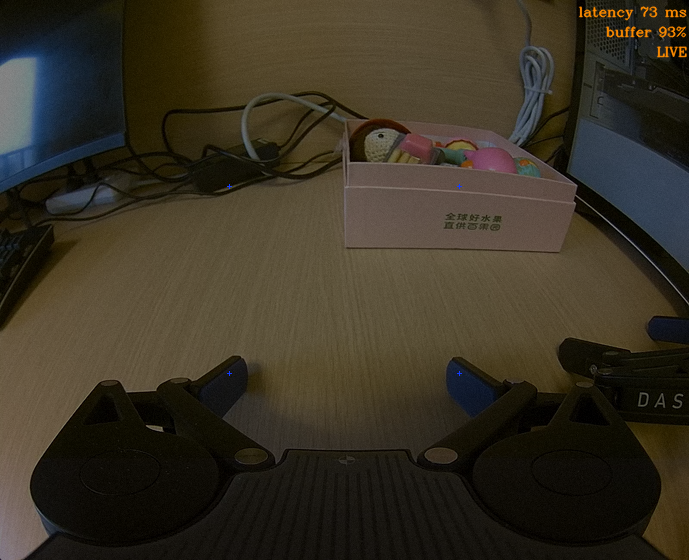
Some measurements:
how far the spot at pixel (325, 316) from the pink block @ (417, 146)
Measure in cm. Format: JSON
{"answer_cm": 17.0}
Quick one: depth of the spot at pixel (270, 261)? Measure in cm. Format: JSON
{"answer_cm": 23.4}
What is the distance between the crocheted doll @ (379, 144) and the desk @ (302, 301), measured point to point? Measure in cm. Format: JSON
{"answer_cm": 17.5}
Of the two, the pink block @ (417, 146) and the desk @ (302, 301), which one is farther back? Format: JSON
{"answer": "pink block"}
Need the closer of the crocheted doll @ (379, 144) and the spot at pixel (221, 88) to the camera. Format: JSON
{"answer": "crocheted doll @ (379, 144)"}
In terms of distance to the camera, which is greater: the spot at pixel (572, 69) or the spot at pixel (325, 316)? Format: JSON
{"answer": "spot at pixel (572, 69)"}
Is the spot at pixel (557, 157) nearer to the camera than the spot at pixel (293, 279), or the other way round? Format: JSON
{"answer": "spot at pixel (293, 279)"}
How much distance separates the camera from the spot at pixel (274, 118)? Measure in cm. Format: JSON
{"answer_cm": 39.3}
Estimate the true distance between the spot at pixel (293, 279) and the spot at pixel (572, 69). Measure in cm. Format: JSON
{"answer_cm": 49.6}
